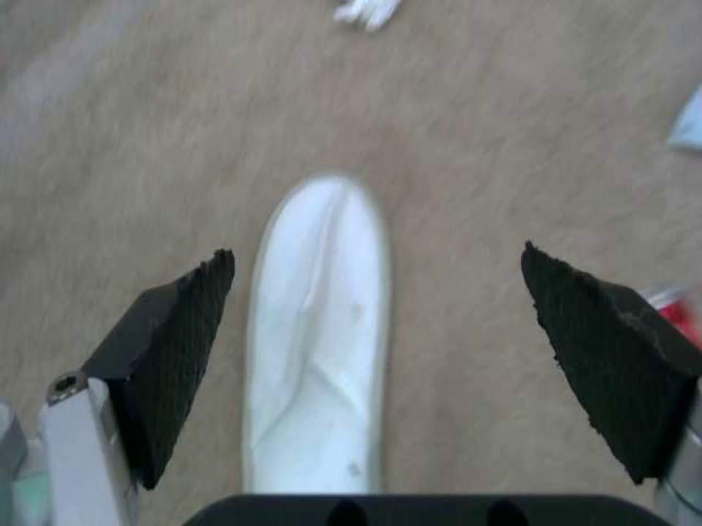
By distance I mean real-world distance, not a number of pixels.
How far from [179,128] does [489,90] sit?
336mm

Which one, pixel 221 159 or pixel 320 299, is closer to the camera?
pixel 320 299

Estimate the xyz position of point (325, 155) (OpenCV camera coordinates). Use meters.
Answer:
(-0.027, -0.080, 0.354)

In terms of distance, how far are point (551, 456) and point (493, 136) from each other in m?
0.22

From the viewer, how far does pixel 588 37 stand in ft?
1.30

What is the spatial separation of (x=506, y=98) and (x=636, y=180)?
0.13 m

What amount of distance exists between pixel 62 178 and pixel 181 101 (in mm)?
135

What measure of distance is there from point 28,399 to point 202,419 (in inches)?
5.59

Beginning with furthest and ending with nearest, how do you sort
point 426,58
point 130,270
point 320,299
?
point 426,58, point 130,270, point 320,299

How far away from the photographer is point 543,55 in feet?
1.28

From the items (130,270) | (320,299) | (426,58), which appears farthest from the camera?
(426,58)

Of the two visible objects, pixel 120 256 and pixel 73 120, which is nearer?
pixel 120 256

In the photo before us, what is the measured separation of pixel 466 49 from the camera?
0.41 meters

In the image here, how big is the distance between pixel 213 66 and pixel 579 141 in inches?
15.97

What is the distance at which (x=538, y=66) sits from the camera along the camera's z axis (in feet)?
1.26

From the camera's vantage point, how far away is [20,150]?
0.39m

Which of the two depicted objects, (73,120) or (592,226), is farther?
(73,120)

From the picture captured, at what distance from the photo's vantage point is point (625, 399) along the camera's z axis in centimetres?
8.2

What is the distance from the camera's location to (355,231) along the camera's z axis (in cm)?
28.1

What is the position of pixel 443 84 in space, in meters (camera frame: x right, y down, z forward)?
(0.099, -0.144, 0.384)

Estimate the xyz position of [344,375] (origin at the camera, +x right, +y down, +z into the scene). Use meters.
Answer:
(-0.005, 0.057, 0.238)

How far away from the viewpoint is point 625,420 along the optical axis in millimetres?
83

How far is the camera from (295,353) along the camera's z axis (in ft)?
0.81
